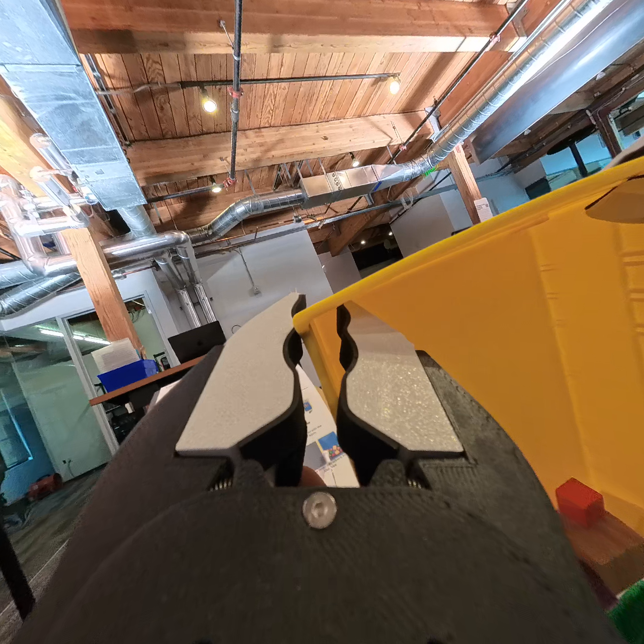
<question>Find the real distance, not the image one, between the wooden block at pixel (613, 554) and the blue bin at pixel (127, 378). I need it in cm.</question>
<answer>174.3 cm</answer>
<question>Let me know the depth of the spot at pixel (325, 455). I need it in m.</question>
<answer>0.400 m</answer>
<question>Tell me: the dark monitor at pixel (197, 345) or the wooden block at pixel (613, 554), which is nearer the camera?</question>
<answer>The wooden block</answer>
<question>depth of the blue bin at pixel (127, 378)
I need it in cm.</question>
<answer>141.9 cm</answer>
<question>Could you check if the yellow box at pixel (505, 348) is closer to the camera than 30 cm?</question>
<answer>Yes</answer>
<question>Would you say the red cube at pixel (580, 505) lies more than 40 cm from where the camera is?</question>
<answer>No</answer>
